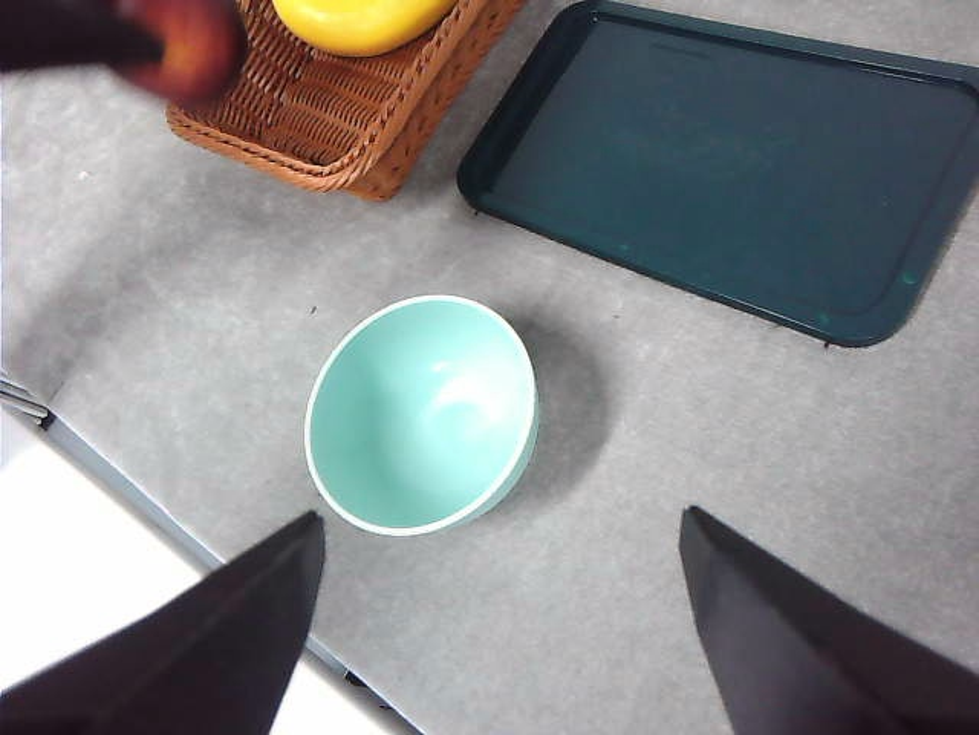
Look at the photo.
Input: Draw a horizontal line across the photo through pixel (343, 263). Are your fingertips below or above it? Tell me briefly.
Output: The fingertips appear below pixel (343, 263) in the photo.
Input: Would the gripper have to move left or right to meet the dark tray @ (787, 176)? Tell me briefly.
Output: Easy: right.
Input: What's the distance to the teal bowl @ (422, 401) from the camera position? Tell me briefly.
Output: Roughly 38.0 cm from the viewpoint.
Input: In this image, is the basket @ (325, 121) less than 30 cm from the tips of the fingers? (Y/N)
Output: N
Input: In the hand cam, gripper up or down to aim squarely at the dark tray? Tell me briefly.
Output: Up.
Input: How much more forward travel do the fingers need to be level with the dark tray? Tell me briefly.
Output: About 27.1 cm.
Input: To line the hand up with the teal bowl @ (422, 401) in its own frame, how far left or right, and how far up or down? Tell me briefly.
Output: You'd move 4.4 cm to the left and 8.4 cm down.
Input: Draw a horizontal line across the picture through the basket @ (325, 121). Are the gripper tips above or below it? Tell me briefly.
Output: In the picture, the gripper tips are below the basket @ (325, 121).
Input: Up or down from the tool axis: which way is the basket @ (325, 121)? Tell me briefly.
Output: The gripper should go up.
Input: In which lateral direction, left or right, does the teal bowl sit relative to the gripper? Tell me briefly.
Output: left
